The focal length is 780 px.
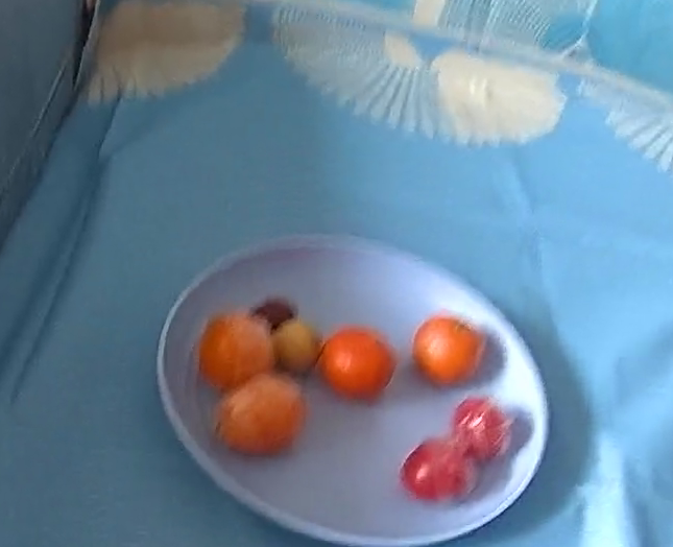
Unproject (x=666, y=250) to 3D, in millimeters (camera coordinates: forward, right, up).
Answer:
(571, 259, 29)

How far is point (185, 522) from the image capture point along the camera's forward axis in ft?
1.041

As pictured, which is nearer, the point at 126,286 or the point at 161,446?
the point at 161,446

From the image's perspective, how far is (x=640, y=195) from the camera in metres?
0.621

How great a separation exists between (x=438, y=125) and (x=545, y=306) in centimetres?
20.4

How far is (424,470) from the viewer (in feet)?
1.141

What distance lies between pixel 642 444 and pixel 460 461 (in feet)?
0.441

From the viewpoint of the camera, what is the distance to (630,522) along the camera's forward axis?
0.365 m

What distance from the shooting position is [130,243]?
1.455ft

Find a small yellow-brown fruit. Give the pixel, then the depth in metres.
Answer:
(297, 342), 0.390 metres

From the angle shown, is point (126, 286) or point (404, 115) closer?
point (126, 286)

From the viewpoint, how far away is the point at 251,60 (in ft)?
2.152

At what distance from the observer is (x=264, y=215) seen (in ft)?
1.632

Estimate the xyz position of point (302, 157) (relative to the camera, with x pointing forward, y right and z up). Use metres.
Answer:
(0.559, -0.023, 0.084)

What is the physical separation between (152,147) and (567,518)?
35.8 centimetres

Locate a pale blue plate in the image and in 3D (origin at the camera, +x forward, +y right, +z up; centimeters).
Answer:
[522,460], at (36.9, 9.4, -8.7)

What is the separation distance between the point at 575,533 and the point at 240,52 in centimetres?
47.9

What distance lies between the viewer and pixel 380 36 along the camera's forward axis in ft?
2.302
